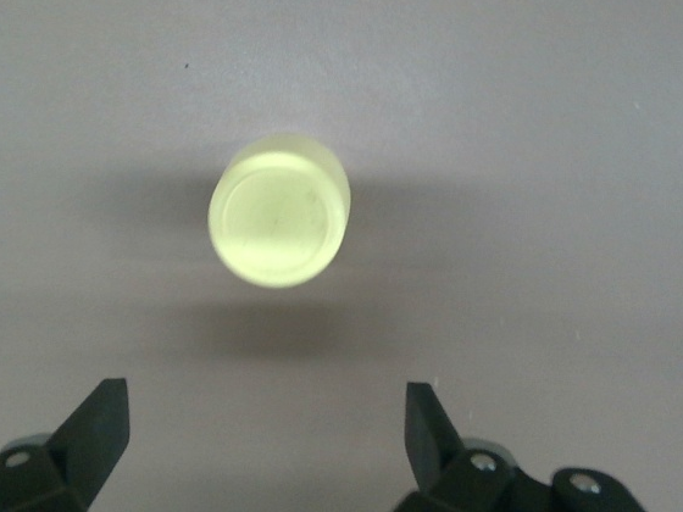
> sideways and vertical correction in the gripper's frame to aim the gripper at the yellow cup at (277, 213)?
Move 1 mm right and 59 mm up.
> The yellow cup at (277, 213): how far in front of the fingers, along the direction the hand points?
That'd be 33 mm.
